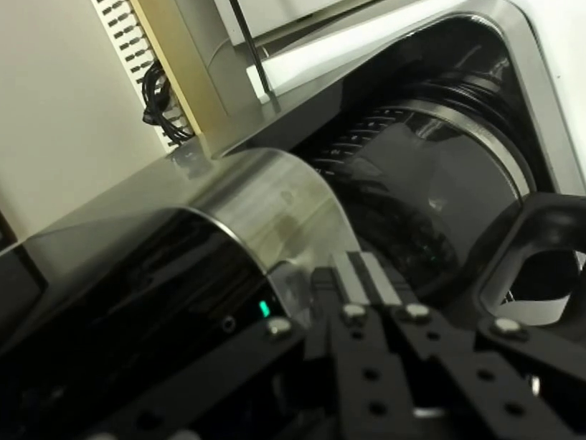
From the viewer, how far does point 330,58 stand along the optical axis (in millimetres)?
456

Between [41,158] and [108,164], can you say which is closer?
[41,158]

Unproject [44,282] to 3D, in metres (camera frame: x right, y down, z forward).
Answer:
(-0.075, 0.019, 0.154)

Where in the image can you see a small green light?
(265, 309)

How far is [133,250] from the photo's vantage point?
0.154 metres

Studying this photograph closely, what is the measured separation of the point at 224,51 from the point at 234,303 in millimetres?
538

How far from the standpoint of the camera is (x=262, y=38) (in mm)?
670

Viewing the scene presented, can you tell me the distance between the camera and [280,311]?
6.18 inches

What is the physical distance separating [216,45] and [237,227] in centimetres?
51.8

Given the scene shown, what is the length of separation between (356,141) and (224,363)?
0.689ft

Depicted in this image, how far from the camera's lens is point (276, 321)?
0.120 metres

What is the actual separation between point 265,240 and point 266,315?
24 mm

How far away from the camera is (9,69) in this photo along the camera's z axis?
502mm

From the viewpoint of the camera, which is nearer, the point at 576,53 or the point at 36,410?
the point at 36,410

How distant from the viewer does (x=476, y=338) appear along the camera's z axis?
12.9cm

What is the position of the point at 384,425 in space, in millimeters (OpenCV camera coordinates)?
(14, 33, 84)

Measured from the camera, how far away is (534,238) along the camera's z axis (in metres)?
0.299
